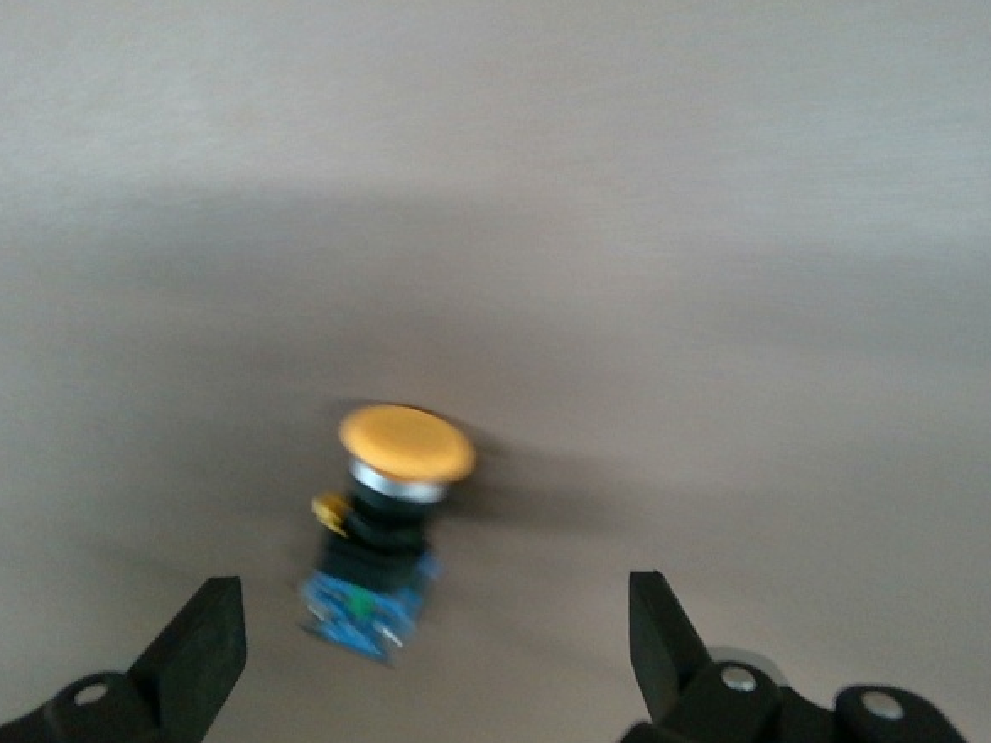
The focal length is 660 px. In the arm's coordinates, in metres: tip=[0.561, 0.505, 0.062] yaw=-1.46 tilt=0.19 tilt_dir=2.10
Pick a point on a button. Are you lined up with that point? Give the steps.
Button: pixel (389, 526)
Spot straight below the gripper: (477, 487)
Error right in the image ≈ -0.025 m
Error up in the image ≈ -0.006 m
Image right, in the arm's axes = (cos(yaw), sin(yaw)) = (cos(-1.46), sin(-1.46)) = (0.111, -0.994)
Image up, in the arm's axes = (-sin(yaw), cos(yaw)) = (0.994, 0.111)
Move = error right × image right + error up × image up = -0.025 × (0.111, -0.994) + (-0.006) × (0.994, 0.111) = (-0.009, 0.024) m
Target = tip + move = (0.561, 0.505) + (-0.009, 0.024) = (0.552, 0.529) m
Distance to move = √((-0.009)² + 0.024²) = 0.026 m
Lined up (within 0.02 m)? 0.026 ≥ 0.02, so no
